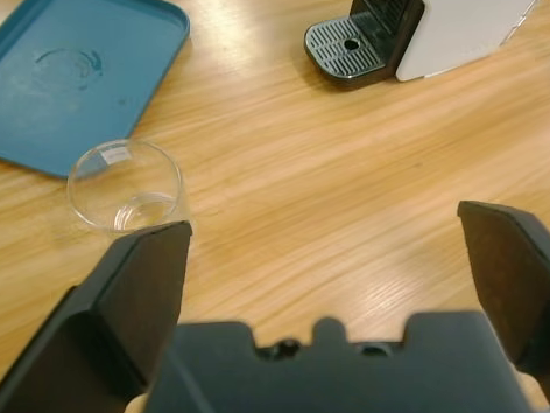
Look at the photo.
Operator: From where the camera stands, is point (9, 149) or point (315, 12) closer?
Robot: point (9, 149)
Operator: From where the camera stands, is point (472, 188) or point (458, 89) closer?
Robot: point (472, 188)
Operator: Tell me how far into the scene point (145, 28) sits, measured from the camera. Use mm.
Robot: 431 mm
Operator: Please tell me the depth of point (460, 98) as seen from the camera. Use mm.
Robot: 434 mm
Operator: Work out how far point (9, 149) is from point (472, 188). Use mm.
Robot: 470 mm
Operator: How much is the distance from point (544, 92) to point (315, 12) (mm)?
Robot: 330 mm
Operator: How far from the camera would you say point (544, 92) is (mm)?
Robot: 454 mm
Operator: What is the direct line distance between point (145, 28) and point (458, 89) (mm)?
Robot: 382 mm
